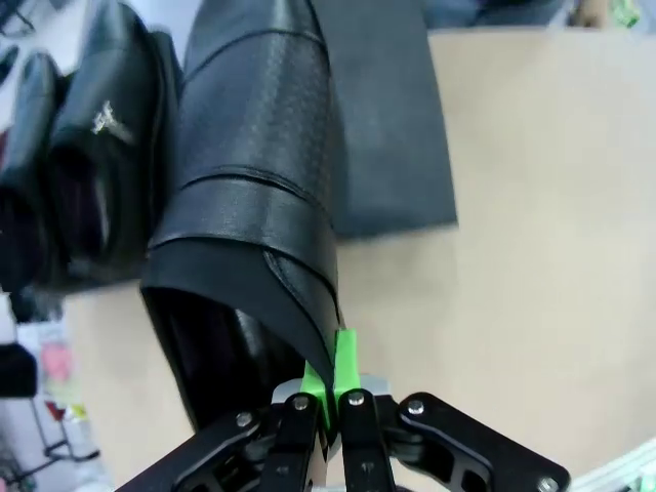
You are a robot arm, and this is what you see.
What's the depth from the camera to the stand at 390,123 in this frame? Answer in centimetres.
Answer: 31.6 cm
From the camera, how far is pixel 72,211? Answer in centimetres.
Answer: 25.5 cm
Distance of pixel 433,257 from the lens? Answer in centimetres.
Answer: 38.9 cm
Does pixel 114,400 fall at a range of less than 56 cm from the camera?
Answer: yes
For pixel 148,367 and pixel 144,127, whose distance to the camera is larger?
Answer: pixel 148,367
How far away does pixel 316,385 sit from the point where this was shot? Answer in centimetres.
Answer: 11.5 cm
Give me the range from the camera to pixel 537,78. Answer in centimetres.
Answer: 38.7 cm
